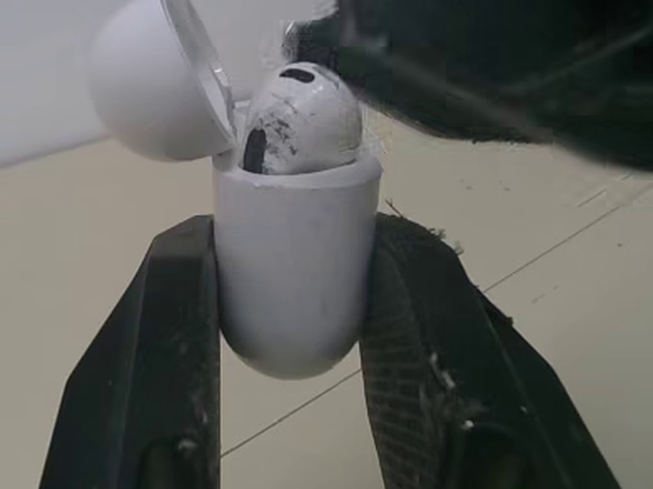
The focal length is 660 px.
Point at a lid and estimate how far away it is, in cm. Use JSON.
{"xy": [159, 87], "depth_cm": 7.2}
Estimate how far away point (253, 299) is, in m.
0.080
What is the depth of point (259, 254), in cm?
7.8
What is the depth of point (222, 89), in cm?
7.7
